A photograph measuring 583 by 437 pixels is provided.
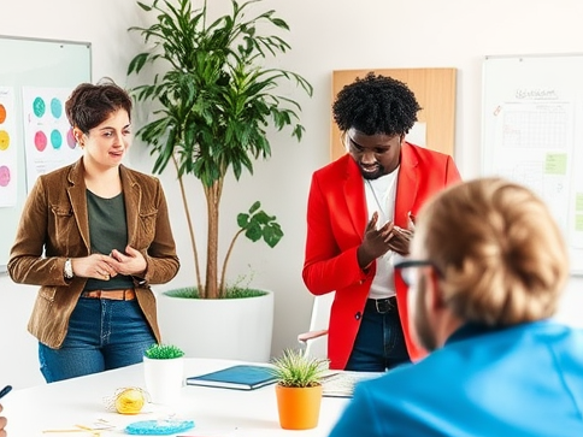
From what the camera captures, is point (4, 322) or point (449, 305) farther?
point (4, 322)

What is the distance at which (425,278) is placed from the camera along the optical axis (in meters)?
1.48

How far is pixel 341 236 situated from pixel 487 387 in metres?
2.28

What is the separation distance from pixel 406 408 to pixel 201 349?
14.8 feet

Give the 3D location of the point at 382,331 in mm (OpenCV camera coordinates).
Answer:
(262, 326, 3413)

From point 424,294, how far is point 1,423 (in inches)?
35.7

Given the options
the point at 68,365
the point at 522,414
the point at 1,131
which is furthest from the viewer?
the point at 1,131

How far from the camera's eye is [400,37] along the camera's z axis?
5979mm

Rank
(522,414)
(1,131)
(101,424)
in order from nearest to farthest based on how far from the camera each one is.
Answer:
(522,414) → (101,424) → (1,131)

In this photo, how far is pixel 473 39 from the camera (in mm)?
5786

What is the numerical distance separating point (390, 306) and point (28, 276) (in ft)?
3.56

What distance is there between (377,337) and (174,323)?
8.53 feet

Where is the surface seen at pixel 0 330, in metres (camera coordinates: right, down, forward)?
(-1.27, 0.49, 5.22)

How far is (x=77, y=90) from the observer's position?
376 centimetres

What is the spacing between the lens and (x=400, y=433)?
1330mm

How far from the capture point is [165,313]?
6.00 m

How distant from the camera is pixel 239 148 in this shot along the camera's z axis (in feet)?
19.0

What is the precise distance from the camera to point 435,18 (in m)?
5.88

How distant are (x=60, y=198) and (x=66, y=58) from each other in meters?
1.98

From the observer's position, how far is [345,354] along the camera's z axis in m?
3.47

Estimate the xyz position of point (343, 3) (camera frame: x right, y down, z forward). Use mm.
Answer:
(268, -1095, 6121)

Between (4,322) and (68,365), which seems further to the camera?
(4,322)
